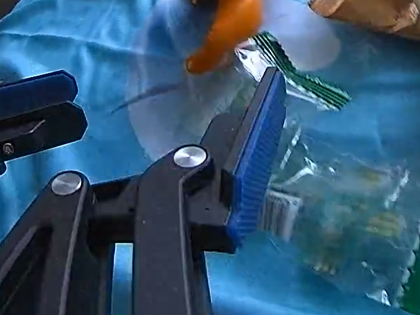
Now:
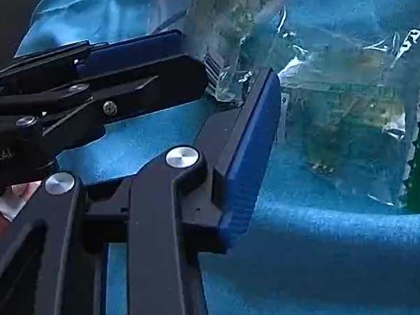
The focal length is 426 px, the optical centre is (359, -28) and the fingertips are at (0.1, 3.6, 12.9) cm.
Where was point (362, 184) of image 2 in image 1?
[363, 284]
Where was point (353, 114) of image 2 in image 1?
[358, 221]
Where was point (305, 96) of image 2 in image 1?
[314, 204]
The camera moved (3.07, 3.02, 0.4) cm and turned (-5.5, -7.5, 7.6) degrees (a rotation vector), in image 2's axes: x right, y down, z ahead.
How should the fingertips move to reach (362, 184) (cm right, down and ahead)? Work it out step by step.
Match in image 1: (363, 284)
Lens distortion: too large to triangulate
Depth by eye ≈ 11.6 cm
Right of the camera ≈ 0.1 cm
Down from the camera ≈ 6.3 cm
Offset = (right, down, depth) − fingertips = (0.1, 6.3, 11.6) − (0.1, 3.6, 12.9) = (0.0, 2.7, -1.3) cm
Between the fingers? no
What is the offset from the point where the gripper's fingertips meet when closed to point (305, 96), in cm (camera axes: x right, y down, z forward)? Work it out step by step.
Match in image 1: (314, 204)
Lens distortion: noticeable, but triangulation still works here
Corrected for the turn = (314, 204) rotated by (5.5, 7.5, -7.6) degrees = (398, 153)
Shift in x = 398 − 305 = 93 px
Pixels from centre = 398 − 359 = 39 px
Depth = (focal length × move right − pixels from centre × move ahead) ÷ shift = (426 × 3.07 − 39 × 0.4) ÷ 93 = (1307.82 − 15.6) ÷ 93 = 1292.22 ÷ 93 = 13.9 cm
Right of the camera ≈ -1.8 cm
Down from the camera ≈ 4.2 cm
Offset = (right, down, depth) − fingertips = (-1.8, 4.2, 13.9) − (0.1, 3.6, 12.9) = (-1.9, 0.6, 1.0) cm
Between the fingers? maybe
